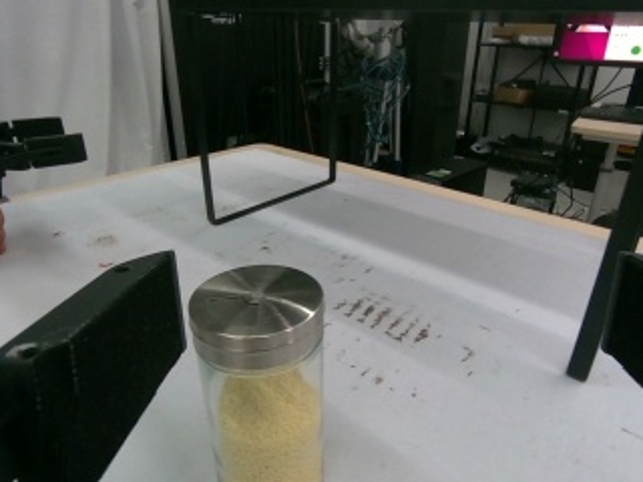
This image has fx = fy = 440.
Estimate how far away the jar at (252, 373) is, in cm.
15.9
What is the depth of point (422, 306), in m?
0.335
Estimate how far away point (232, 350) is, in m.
0.142
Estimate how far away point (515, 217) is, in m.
0.504
